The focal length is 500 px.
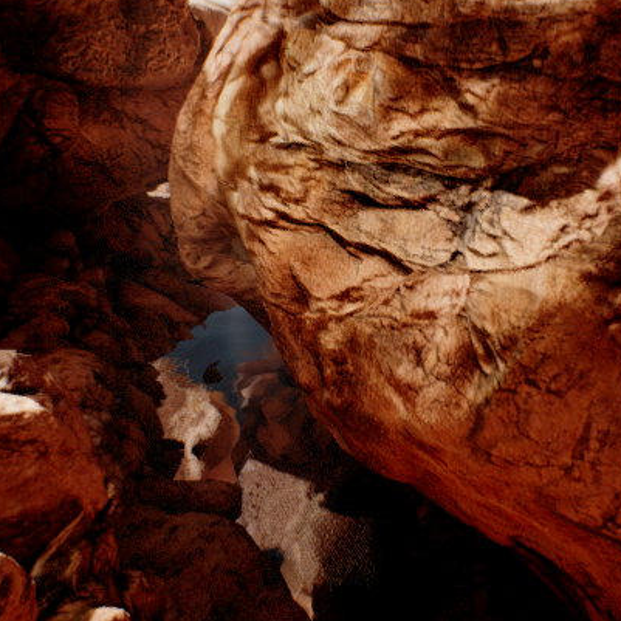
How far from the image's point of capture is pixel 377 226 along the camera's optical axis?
43.4 feet

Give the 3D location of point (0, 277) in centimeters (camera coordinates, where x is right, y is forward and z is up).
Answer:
(-1893, 3320, 225)

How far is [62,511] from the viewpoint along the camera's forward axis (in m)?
11.1

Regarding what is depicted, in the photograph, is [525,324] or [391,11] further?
[391,11]

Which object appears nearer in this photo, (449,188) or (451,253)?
(451,253)

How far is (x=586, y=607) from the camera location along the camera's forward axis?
1265 centimetres

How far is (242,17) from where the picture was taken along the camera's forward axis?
16809mm

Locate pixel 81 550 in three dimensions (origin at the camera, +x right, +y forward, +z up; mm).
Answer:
(-4565, 11282, -4815)

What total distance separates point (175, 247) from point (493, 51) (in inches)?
1663

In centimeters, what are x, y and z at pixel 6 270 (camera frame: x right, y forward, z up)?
(-1887, 3366, 277)

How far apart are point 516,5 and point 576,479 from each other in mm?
11472

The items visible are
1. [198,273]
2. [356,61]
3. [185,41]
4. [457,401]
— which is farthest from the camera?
[185,41]

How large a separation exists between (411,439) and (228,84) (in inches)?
501

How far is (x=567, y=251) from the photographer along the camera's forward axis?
10733 millimetres

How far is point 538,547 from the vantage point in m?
12.7

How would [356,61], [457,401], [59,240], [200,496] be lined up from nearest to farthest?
1. [457,401]
2. [356,61]
3. [200,496]
4. [59,240]

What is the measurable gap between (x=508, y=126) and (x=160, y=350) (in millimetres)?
33613

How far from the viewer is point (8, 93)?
98.2 ft

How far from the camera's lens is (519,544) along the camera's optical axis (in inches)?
528

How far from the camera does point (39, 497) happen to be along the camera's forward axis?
10.7 m

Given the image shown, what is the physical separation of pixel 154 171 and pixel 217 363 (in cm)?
1525

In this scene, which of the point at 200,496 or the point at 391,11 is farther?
the point at 200,496

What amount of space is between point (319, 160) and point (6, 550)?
11.2 metres
